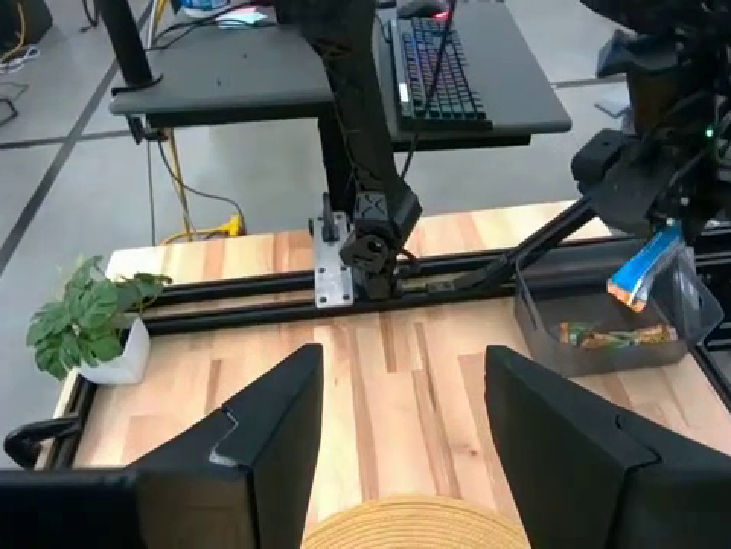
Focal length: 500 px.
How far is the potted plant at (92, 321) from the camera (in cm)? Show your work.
Actual size ~ 11.9 cm
Edge pixels: (42, 307), (147, 337)
Apparent size = sqrt((147 - 42)**2 + (337 - 307)**2) = 109 px
Depth = focal length * actual size / apparent size = 500 * 11.9 / 109 = 54.6 cm
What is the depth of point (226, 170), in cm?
237.9
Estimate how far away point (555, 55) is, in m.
2.967
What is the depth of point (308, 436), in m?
0.089
